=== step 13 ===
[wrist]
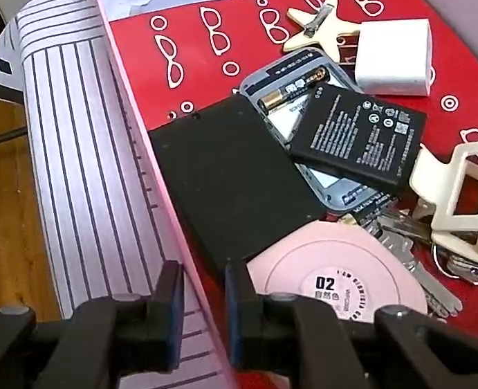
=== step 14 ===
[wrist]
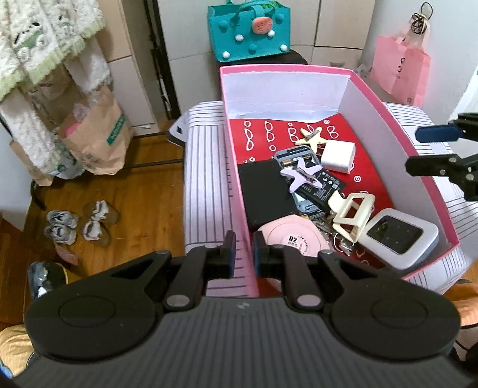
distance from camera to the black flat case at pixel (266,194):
10.4 in
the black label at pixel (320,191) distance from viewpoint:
10.2 in
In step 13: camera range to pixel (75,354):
2.9 in
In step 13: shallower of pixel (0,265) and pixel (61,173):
pixel (61,173)
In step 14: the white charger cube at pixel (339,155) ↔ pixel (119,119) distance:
38.1 in
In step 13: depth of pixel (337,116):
10.5 in
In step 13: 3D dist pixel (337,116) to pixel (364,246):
3.0 in
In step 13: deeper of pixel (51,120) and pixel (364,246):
pixel (51,120)
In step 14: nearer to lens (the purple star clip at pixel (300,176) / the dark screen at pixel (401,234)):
the dark screen
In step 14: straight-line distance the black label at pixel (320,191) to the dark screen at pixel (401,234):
4.4 in
